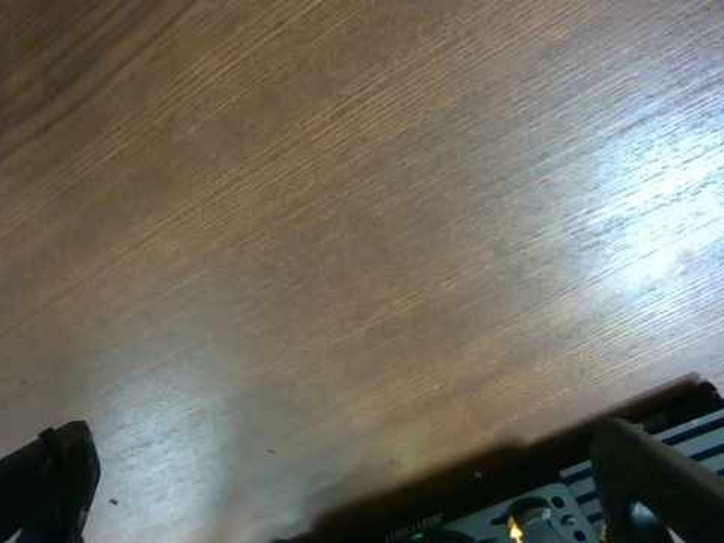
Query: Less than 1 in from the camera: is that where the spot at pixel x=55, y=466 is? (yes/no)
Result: no
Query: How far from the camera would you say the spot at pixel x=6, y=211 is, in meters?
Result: roughly 0.254 m
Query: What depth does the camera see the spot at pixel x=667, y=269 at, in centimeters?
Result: roughly 26.9 cm
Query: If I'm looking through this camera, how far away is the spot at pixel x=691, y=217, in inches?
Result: roughly 10.1 in
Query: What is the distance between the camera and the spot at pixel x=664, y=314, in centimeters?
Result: roughly 28.1 cm
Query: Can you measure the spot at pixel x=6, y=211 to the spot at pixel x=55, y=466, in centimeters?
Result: roughly 23.5 cm
